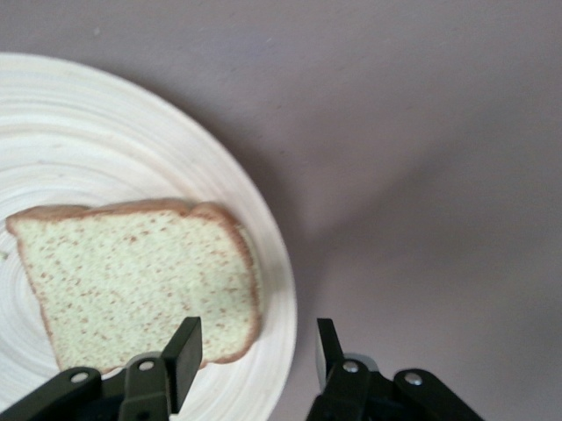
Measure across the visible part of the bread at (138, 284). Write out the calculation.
Actual span ≈ 13.5 cm
Opposite edges: (35, 291), (258, 278)
Span in pixels = sqrt((258 - 35)^2 + (291 - 278)^2) = 223 px
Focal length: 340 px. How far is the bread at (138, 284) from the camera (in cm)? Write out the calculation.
Depth = focal length * actual span / span in pixels = 340 * 13.5 / 223 = 20.6 cm
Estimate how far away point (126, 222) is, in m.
0.189
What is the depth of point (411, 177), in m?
0.229
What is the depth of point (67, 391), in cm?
9.9
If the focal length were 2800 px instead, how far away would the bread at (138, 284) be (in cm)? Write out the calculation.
Depth = focal length * actual span / span in pixels = 2800 * 13.5 / 223 = 169.5 cm
